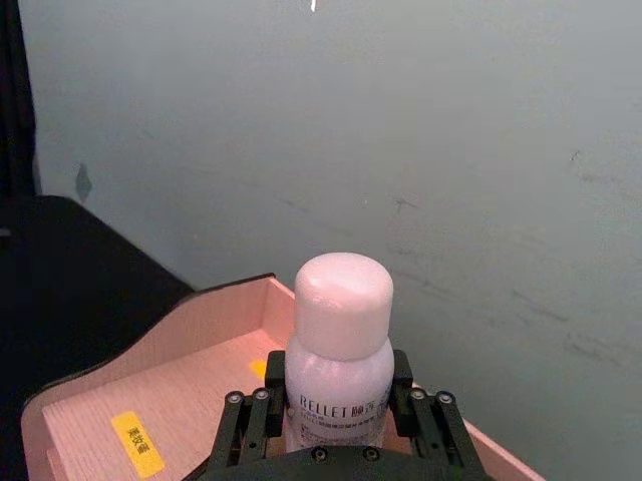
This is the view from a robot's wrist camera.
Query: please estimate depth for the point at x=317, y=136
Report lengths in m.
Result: 0.37
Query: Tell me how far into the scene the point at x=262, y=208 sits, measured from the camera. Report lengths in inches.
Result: 17
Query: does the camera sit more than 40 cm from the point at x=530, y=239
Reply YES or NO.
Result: NO
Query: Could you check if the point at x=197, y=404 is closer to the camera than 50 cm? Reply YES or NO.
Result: YES
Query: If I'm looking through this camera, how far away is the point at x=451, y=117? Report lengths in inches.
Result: 12
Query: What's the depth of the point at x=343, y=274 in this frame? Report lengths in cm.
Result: 13
